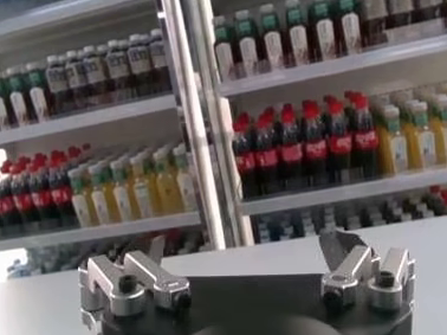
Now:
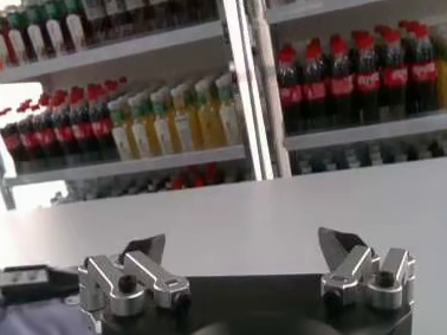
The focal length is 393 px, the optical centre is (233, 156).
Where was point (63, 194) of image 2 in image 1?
[21, 262]
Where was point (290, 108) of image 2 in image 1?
[244, 174]
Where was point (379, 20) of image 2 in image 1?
[324, 92]
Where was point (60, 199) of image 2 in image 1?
[18, 268]
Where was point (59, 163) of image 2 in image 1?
[18, 231]
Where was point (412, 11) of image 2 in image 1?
[352, 84]
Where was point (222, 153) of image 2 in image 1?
[180, 219]
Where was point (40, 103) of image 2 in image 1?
[1, 171]
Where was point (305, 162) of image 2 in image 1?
[264, 226]
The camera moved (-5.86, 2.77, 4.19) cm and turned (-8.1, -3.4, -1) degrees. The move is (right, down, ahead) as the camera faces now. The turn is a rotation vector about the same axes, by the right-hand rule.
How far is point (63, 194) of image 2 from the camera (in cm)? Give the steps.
Same point in image 1: (21, 262)
Lens distortion: small
Corrected for the turn = (21, 262) rotated by (8.1, 3.4, 1) degrees = (54, 199)
Shift in x = 54 - 63 = -9 px, too small to triangulate
Depth by eye ~ 154.9 cm
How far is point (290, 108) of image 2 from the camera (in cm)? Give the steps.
Same point in image 1: (244, 174)
Lens distortion: small
Corrected for the turn = (244, 174) rotated by (8.1, 3.4, 1) degrees = (268, 119)
Shift in x = 268 - 290 = -22 px
Pixels from centre = 268 - 233 = 35 px
Depth = (focal length * move right - pixels from centre * move ahead) / shift = (393 * (-5.86) - 35 * 4.19) / (-22) = (-2302.98 - 146.65) / (-22) = -2449.63 / (-22) = 111.3 cm
